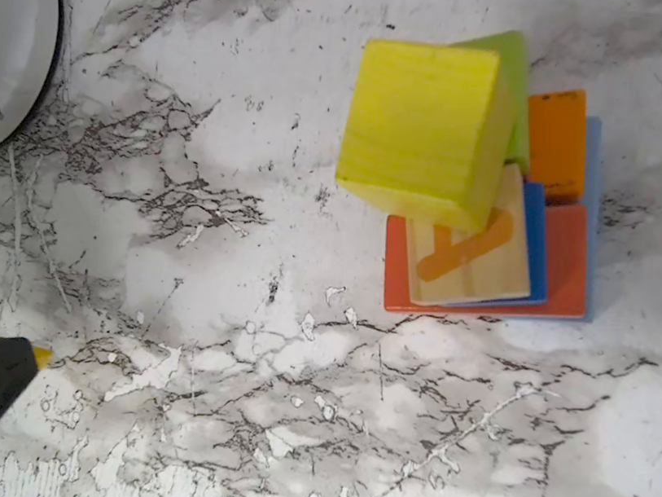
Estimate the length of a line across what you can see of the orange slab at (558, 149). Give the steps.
Actual size: about 3.0 cm
Edge pixels: (556, 93), (560, 202)
Size in pixels = sqrt((560 - 556)^2 + (202 - 93)^2) = 109 px
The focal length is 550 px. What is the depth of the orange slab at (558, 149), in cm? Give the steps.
Distance = focal length * actual size / size in pixels = 550 * 3.0 / 109 = 15.1 cm
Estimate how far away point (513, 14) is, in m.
0.195
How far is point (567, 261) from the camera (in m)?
0.156
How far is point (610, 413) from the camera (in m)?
0.176
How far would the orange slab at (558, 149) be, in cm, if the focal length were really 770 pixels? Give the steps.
Distance = focal length * actual size / size in pixels = 770 * 3.0 / 109 = 21.2 cm
